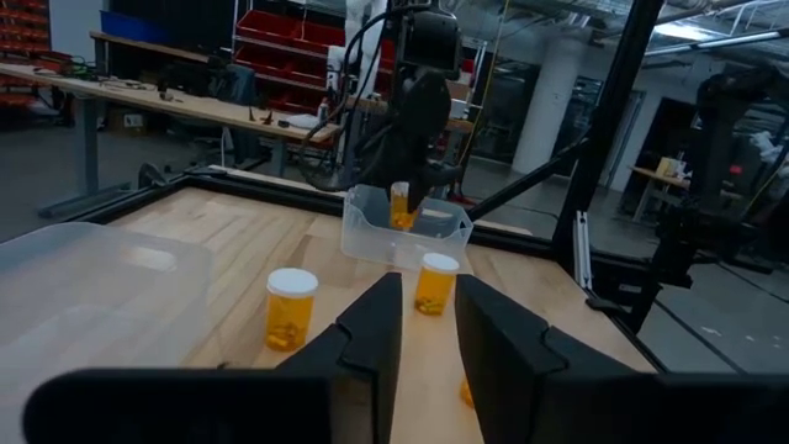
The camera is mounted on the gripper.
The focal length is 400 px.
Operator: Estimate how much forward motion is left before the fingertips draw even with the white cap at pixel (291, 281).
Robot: 9.1in
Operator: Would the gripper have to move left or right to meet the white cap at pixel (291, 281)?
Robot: left
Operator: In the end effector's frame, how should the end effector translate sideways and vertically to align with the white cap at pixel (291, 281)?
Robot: left: 4.3in; down: 4.7in
